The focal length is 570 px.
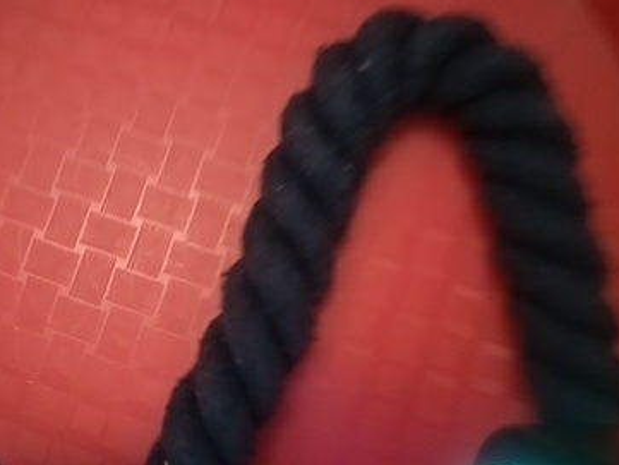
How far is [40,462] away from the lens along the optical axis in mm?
96

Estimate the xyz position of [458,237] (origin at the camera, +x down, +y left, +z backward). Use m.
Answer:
(0.001, -0.029, -0.116)

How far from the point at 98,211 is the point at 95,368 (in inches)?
1.20

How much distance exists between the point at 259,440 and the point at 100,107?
73mm

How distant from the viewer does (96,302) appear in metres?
0.104

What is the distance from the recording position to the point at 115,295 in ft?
0.344

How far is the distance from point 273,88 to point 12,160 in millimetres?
55

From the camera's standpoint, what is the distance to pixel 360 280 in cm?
11.2

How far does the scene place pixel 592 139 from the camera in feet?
0.408

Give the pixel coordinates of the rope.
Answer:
(263, 294)

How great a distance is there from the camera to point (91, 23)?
0.115 metres

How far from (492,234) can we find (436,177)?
0.62 inches

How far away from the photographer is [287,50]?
0.121 meters

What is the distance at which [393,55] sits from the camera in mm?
115

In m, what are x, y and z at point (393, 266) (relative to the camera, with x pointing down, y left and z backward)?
(0.007, -0.016, -0.113)
